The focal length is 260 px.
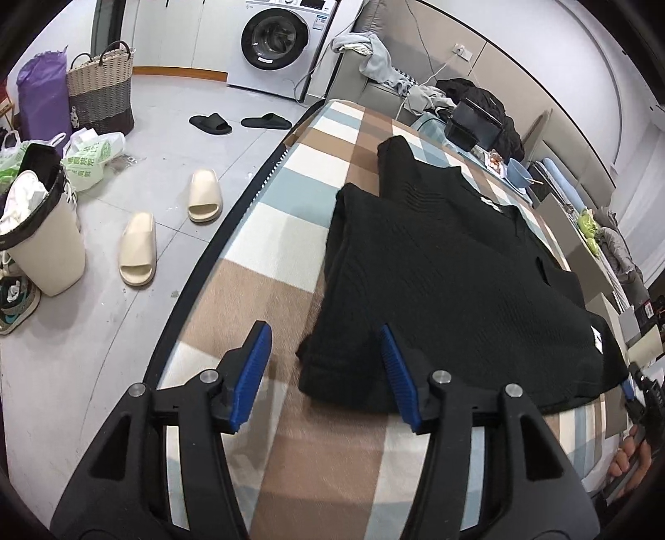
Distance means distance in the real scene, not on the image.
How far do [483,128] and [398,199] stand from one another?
1.169 metres

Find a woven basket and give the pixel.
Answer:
(101,87)

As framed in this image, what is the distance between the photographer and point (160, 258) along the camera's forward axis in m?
0.633

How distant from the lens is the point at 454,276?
182 mm

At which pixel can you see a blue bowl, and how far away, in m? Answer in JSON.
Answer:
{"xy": [519, 171], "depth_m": 0.970}

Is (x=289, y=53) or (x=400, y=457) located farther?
(x=289, y=53)

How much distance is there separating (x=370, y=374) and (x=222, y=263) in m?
0.115

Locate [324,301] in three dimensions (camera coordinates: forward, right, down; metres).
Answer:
(0.145, 0.001, 0.022)

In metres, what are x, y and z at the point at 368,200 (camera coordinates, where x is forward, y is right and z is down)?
(0.198, 0.035, -0.049)

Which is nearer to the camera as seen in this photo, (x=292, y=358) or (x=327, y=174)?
(x=292, y=358)

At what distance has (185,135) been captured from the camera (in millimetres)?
1004

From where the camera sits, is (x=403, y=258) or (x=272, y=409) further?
(x=403, y=258)

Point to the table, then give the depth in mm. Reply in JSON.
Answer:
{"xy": [291, 207], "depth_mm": 213}

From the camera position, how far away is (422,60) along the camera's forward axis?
58.23 inches

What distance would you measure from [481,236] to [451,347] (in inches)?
7.47

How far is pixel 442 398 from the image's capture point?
0.066m

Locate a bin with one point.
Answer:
(41,240)

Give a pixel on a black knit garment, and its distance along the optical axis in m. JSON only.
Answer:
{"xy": [436, 265], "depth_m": 0.182}

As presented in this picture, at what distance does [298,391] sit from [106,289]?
27.62 inches

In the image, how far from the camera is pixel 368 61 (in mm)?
1127

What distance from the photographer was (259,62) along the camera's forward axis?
1.293 metres

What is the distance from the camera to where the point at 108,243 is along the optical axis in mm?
589

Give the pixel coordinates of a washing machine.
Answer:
[282, 42]
